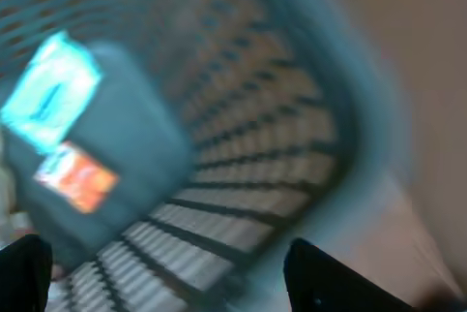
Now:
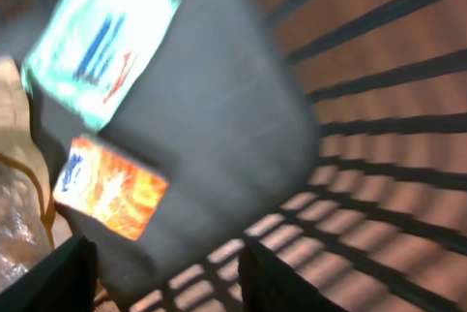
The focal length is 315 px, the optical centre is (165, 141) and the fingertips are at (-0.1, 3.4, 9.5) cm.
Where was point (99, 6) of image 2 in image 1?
[50, 77]
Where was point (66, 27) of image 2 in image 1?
[28, 90]
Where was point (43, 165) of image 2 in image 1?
[9, 178]
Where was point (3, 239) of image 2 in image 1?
out of view
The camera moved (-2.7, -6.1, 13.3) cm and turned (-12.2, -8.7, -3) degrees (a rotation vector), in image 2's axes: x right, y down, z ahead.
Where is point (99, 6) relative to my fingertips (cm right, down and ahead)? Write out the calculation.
Match in image 1: (50, 77)
Lens distortion: small
With the camera's turn undone = (50, 77) rotated by (12.2, 8.7, 3) degrees = (101, 2)
Shift in y = 2 − 6 = -4 px, too small to triangulate
Depth by eye ≈ 21.2 cm
Right of the camera = (x − centre x) × depth / focal length = (99 − 165) × 21.2 / 315 = -4.4 cm
Down from the camera = (y − centre y) × depth / focal length = (6 − 141) × 21.2 / 315 = -9.1 cm
Offset = (right, down, depth) − fingertips = (-4.4, -9.1, 21.2) − (-0.1, 3.4, 9.5) = (-4.3, -12.5, 11.7) cm
Is that point where the fingertips would close? no
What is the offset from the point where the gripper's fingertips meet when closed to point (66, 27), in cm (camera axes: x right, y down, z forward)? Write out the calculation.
Match in image 1: (28, 90)
Lens distortion: small
With the camera's turn undone = (28, 90) rotated by (12.2, 8.7, 3) degrees = (80, 16)
Shift in x = 80 − 66 = 14 px
Pixels from centre = 80 − 165 = -85 px
Depth = (focal length × move right − pixels from centre × move ahead) / shift = (315 × (-2.7) − (-85) × 13.3) / 14 = (-850.5 − (-1130.5)) / 14 = 280 / 14 = 20.0 cm
Right of the camera = (x − centre x) × depth / focal length = (66 − 165) × 20.0 / 315 = -6.3 cm
Down from the camera = (y − centre y) × depth / focal length = (27 − 141) × 20.0 / 315 = -7.2 cm
Offset = (right, down, depth) − fingertips = (-6.3, -7.2, 20.0) − (-0.1, 3.4, 9.5) = (-6.2, -10.6, 10.5) cm
Is that point where the fingertips would close? no
